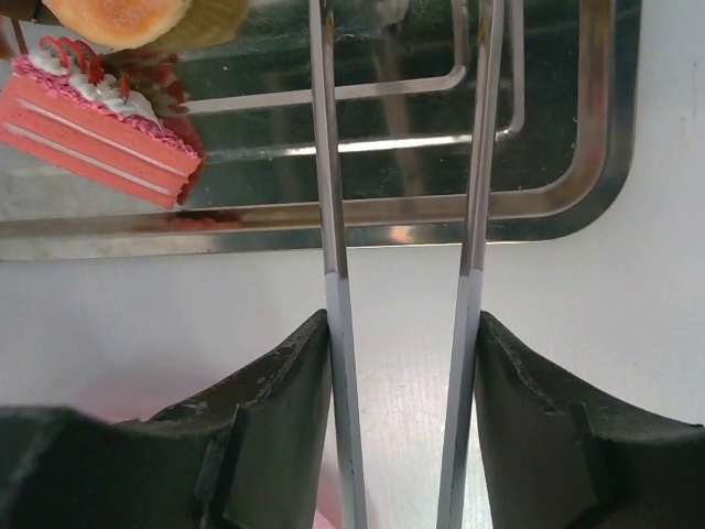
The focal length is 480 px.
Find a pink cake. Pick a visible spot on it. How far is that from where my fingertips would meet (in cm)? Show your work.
Where the fingertips would meet: at (404, 318), depth ~ 14.9 cm
Pink cake: at (69, 115), depth ~ 18.4 cm
Forward = object depth - fingertip depth = 18.4 - 14.9 = 3.5 cm
Right of the fingertips ~ -13.1 cm
Down from the fingertips ~ -7.5 cm
Distance = sqrt(forward**2 + right**2 + down**2) = sqrt(3.5**2 + (-13.1)**2 + (-7.5)**2) = 15.5 cm
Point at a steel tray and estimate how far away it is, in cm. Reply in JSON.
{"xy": [24, 212], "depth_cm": 24.0}
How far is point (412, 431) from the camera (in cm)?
24.7
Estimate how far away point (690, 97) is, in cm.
18.4
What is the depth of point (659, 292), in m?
0.21
